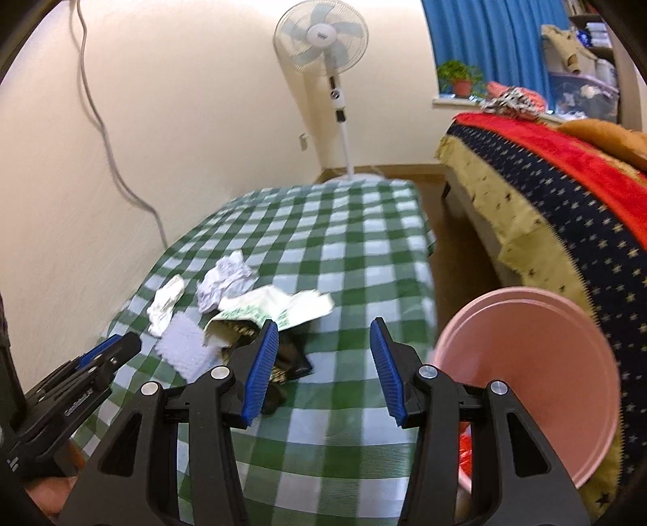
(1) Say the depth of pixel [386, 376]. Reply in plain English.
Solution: From where the picture was taken, pixel [386, 376] is about 3.4 inches away.
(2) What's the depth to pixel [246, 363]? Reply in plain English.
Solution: The distance from the camera to pixel [246, 363] is 3.3 inches.
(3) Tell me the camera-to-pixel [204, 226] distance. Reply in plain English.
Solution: The z-distance from the camera to pixel [204, 226] is 20.5 inches.
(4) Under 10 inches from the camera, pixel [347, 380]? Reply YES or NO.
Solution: YES.
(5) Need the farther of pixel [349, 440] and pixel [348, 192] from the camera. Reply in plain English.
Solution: Of pixel [349, 440] and pixel [348, 192], the more remote from the camera is pixel [348, 192].
